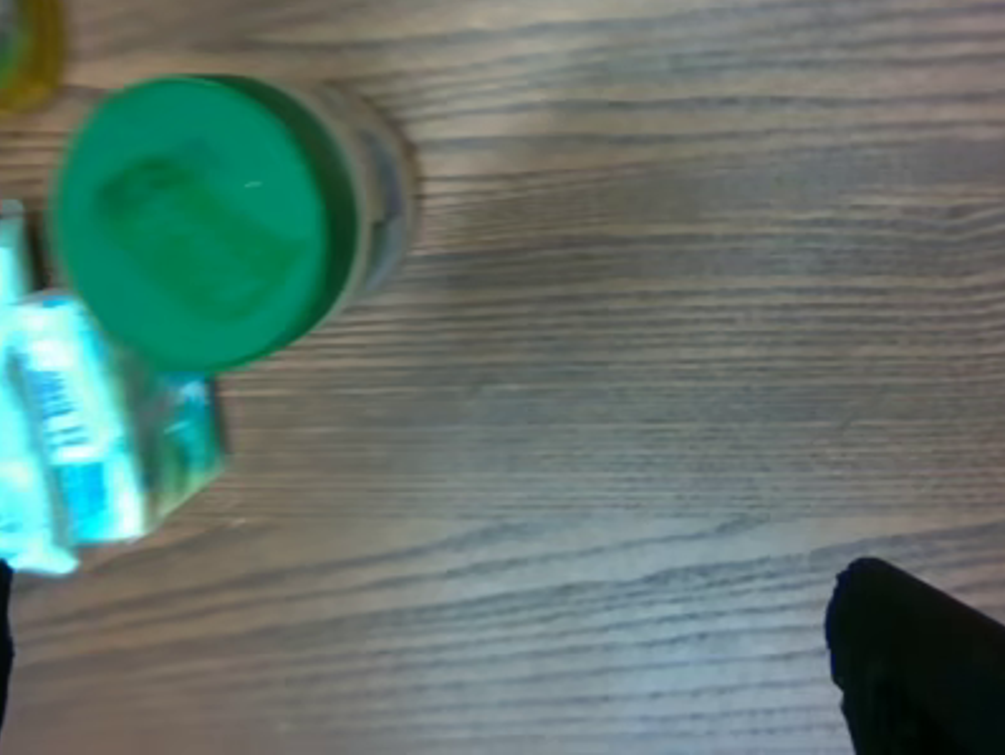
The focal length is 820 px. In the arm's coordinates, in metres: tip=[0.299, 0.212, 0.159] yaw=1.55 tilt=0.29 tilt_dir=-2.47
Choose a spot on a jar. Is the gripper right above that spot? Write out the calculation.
Jar: pixel (205, 220)
Where the gripper would land: (541, 305)
Gap right in the picture: about -0.068 m
Gap up in the picture: about 0.033 m
Picture right, in the arm's axes = (cos(yaw), sin(yaw)) = (cos(1.55), sin(1.55)) = (0.021, 1.000)
Picture up, in the arm's axes = (-sin(yaw), cos(yaw)) = (-1.000, 0.021)
Move = gap right * picture right + gap up * picture up = -0.068 * (0.021, 1.000) + 0.033 * (-1.000, 0.021) = (-0.034, -0.067) m
Goal = tip + move = (0.299, 0.212) + (-0.034, -0.067) = (0.265, 0.145) m
Distance to move = sqrt((-0.034)^2 + (-0.067)^2) = 0.075 m
Lined up (within 0.02 m)? 0.075 >= 0.02, so no
